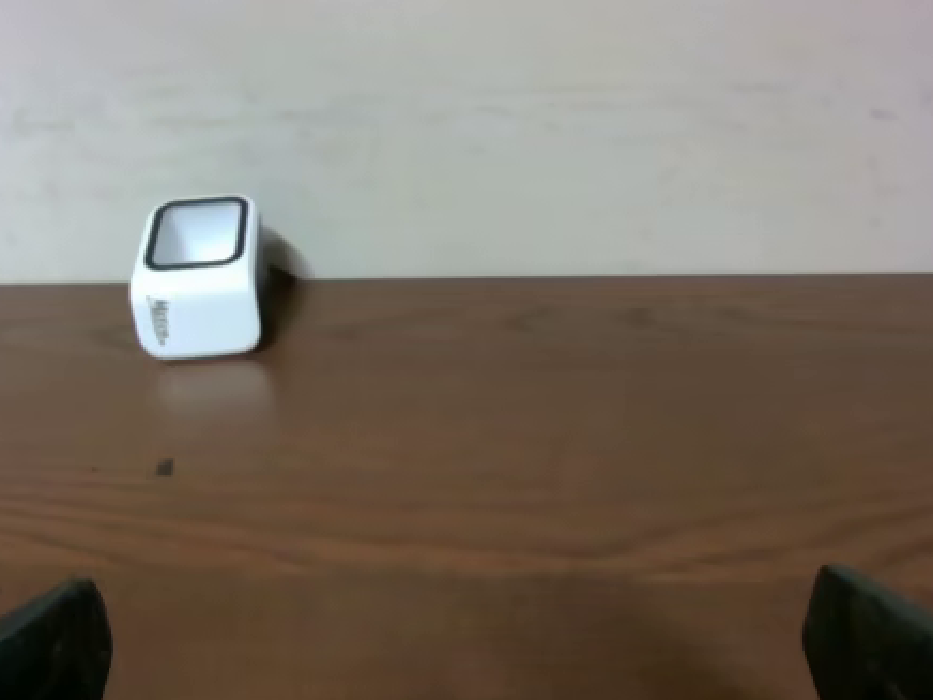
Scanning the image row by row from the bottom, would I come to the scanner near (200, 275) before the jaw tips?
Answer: No.
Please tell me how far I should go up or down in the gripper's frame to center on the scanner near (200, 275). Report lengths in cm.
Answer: Down: 6.0 cm.
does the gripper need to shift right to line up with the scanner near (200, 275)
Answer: No.
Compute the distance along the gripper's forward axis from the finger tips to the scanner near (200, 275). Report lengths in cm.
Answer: Approximately 39.4 cm.
